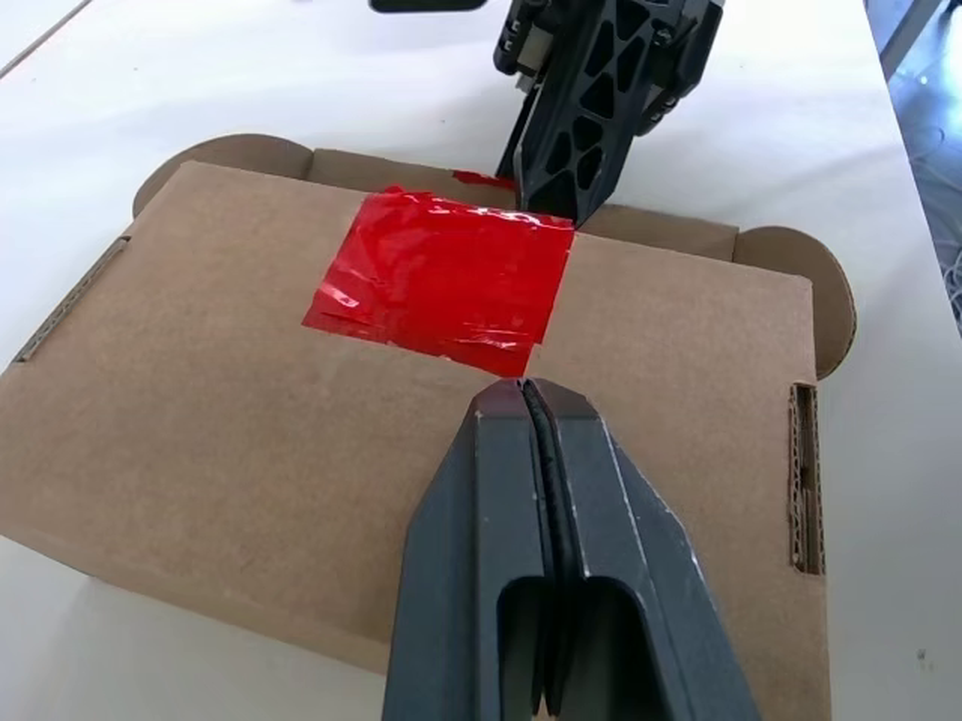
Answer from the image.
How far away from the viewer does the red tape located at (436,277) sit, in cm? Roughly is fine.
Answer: 12 cm
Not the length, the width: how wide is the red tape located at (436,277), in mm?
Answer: 45 mm
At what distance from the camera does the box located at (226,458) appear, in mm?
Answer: 98 mm
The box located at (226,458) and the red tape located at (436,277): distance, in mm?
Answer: 52 mm
